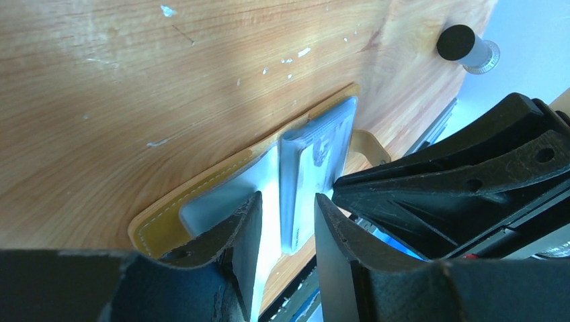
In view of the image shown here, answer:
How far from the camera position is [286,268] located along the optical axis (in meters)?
0.247

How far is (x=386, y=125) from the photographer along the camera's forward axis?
0.297m

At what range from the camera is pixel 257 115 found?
0.129 m

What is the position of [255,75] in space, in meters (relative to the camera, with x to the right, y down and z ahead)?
(-0.014, -0.036, 0.117)

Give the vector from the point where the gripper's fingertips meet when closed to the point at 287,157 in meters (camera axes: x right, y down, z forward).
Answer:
(0.000, -0.021, 0.000)

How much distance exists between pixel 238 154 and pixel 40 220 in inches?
2.83

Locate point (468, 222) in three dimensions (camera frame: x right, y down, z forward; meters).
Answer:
(0.106, 0.035, 0.172)

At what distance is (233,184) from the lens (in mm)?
133

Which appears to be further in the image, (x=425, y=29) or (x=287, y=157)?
(x=425, y=29)

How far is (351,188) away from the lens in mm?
188

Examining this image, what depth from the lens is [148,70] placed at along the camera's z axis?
0.270 ft

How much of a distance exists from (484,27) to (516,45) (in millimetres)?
90

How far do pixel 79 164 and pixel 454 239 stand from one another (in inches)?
7.47

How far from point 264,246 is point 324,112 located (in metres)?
0.089

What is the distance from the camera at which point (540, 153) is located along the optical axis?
137mm

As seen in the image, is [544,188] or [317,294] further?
[317,294]

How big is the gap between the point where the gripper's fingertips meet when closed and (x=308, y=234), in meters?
0.068

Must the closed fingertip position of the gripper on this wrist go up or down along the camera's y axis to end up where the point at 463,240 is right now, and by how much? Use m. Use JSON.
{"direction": "down", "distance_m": 0.028}

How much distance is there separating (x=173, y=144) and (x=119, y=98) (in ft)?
0.081

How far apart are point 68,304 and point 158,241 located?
9.1 centimetres

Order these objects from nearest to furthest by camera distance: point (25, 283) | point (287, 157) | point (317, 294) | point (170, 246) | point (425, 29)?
point (25, 283) < point (170, 246) < point (287, 157) < point (425, 29) < point (317, 294)

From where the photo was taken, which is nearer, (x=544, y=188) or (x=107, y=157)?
(x=107, y=157)

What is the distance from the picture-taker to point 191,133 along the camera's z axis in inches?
4.11

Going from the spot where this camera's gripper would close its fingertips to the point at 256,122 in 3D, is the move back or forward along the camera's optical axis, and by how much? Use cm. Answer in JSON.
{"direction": "back", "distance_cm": 1.9}

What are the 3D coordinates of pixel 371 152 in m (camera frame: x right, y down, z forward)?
(0.062, -0.009, 0.221)

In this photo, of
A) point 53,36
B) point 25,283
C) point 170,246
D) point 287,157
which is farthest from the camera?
point 287,157

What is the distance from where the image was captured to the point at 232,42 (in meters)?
0.101
